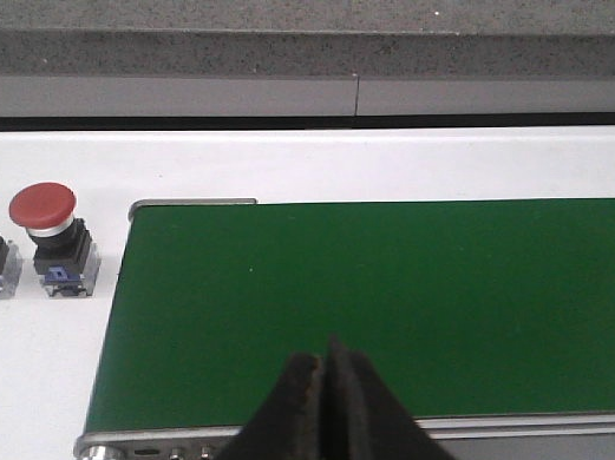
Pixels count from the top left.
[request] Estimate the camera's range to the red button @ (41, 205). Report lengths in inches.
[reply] Roughly 13.9 inches
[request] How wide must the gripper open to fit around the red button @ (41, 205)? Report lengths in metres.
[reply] Roughly 0.037 metres
